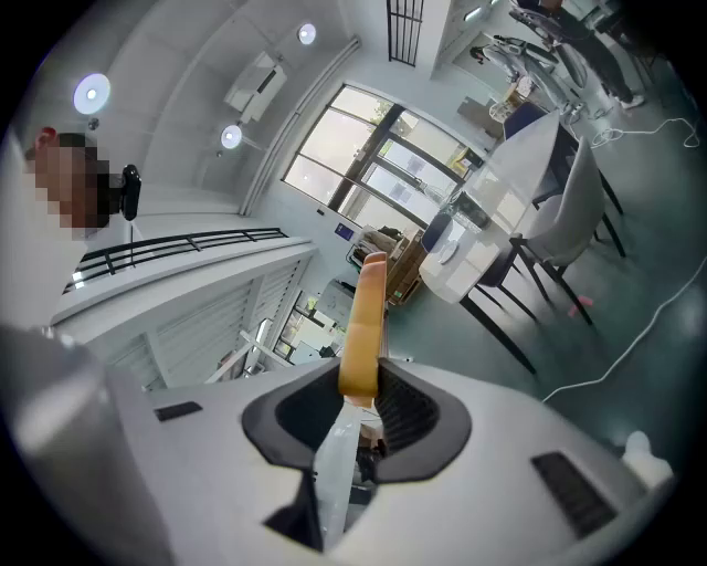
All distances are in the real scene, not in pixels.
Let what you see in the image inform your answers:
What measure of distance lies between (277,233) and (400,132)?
14.402ft

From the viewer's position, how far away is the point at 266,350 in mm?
1386

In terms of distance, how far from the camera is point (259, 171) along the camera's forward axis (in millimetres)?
3654

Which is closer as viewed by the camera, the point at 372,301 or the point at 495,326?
the point at 372,301

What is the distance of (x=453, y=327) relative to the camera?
4.874ft

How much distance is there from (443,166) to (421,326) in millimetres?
4176

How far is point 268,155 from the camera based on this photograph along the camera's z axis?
3.535 metres

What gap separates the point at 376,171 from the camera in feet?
13.320

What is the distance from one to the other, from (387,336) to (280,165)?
5.323m

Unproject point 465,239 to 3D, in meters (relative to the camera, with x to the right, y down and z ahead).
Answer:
(0.532, -0.197, 0.737)

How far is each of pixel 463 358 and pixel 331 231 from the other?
403.9cm

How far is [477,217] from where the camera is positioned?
588 mm

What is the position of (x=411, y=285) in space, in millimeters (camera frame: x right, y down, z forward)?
(988, 126, 3037)

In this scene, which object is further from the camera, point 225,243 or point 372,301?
point 225,243

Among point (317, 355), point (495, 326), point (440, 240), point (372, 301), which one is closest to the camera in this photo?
point (372, 301)

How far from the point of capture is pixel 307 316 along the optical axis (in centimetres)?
532.4

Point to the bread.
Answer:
[361,320]

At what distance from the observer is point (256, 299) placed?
291.7 centimetres
